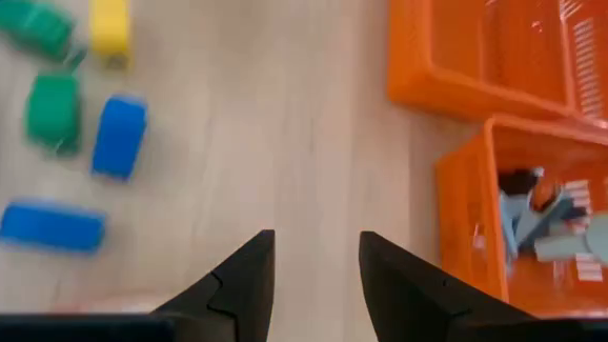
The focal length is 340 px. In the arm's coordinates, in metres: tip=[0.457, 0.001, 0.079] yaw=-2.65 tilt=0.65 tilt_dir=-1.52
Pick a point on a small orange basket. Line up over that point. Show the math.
Small orange basket: at (523, 58)
Going straight down, the gripper lands at: (257, 255)
Gap right in the image ~ 0.186 m
Gap up in the image ~ 0.141 m
Image right, in the arm's axes = (cos(yaw), sin(yaw)) = (cos(-2.65), sin(-2.65)) = (-0.882, -0.472)
Image up, in the arm's axes = (-sin(yaw), cos(yaw)) = (0.472, -0.882)
Move = gap right * image right + gap up * image up = 0.186 * (-0.882, -0.472) + 0.141 * (0.472, -0.882) = (-0.098, -0.212) m
Target = tip + move = (0.457, 0.001) + (-0.098, -0.212) = (0.359, -0.211) m
Distance to move = sqrt((-0.098)**2 + (-0.212)**2) = 0.234 m
Lined up to begin with (within 0.02 m)? 0.234 >= 0.02, so no
